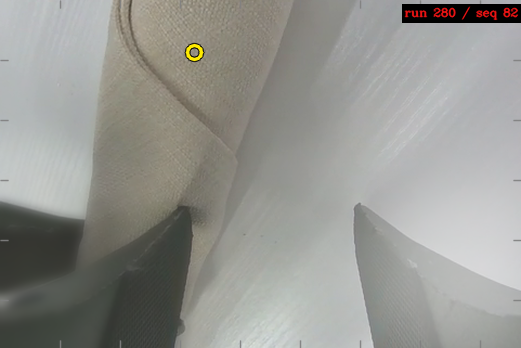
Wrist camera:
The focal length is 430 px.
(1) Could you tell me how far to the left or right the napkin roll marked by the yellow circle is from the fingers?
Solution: 22 mm left.
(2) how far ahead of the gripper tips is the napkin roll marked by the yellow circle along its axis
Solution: About 20 mm along the axis.
